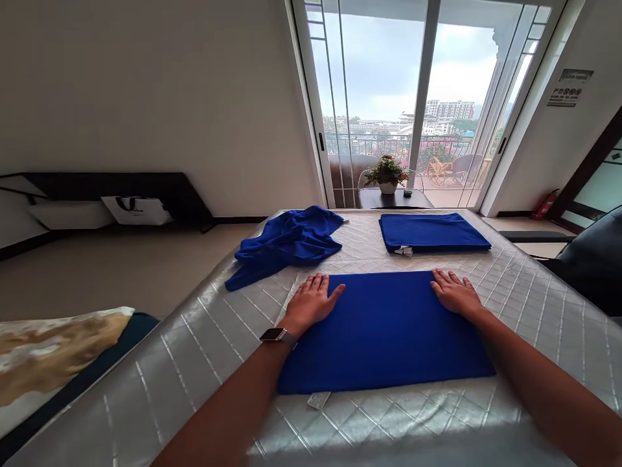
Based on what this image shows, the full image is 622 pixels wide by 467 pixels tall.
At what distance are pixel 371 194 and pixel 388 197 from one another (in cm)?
10.1

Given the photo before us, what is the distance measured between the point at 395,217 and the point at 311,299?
1.714 ft

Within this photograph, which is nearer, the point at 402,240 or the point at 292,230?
the point at 402,240

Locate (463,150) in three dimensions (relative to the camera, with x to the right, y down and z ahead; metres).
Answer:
(3.134, -2.386, 3.597)

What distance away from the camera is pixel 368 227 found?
75.8 cm

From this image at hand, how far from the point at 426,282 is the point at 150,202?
260.3 cm

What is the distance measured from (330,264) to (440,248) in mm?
344

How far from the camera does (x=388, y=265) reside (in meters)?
0.549

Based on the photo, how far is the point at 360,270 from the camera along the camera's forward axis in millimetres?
553

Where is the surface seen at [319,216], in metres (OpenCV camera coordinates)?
(0.035, -0.093, 0.876)

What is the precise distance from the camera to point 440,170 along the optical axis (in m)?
2.982

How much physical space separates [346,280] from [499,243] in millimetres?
542

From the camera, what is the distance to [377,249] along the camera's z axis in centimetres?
62.5

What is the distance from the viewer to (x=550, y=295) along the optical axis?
0.335 metres

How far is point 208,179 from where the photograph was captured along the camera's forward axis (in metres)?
2.094

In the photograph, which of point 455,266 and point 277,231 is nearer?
point 455,266

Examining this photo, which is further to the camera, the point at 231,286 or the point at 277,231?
the point at 277,231

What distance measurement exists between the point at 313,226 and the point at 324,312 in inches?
17.62

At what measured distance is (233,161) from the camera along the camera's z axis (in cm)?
192.5

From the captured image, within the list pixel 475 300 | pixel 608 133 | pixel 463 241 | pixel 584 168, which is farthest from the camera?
pixel 584 168

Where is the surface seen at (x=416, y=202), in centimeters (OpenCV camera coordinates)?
(58.3, -23.8, 105.9)

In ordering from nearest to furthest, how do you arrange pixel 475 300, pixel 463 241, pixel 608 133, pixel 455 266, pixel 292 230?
pixel 475 300, pixel 455 266, pixel 463 241, pixel 292 230, pixel 608 133

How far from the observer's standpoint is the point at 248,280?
0.589 meters
